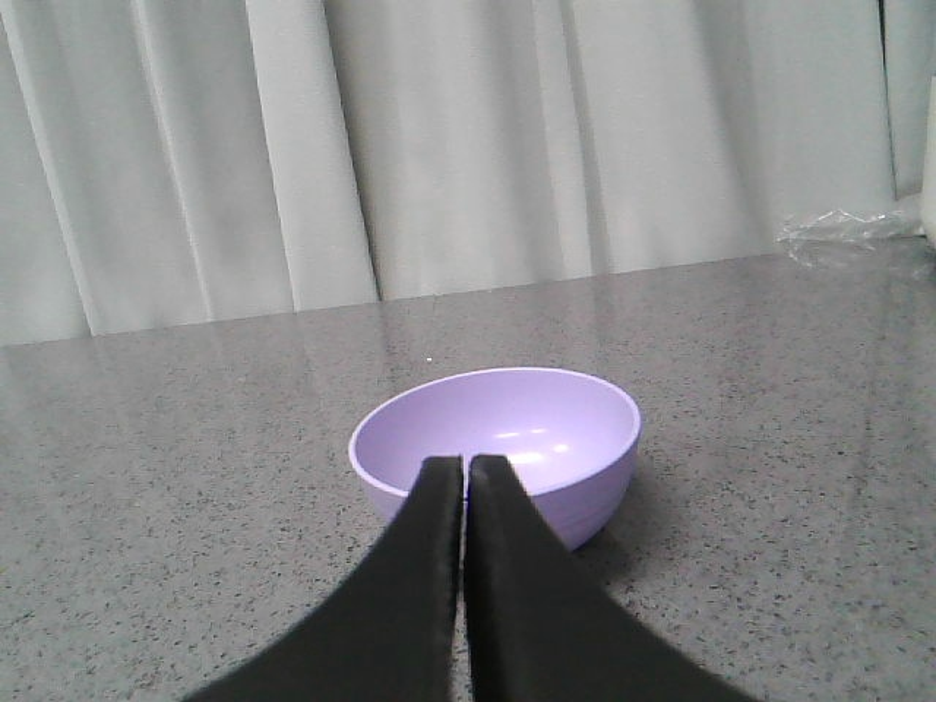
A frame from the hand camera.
The approach depth from the fingertips to the bowl is about 0.230 m.
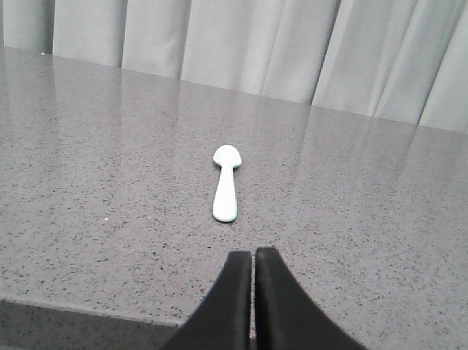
The approach depth from the fingertips to the spoon is about 0.334 m.
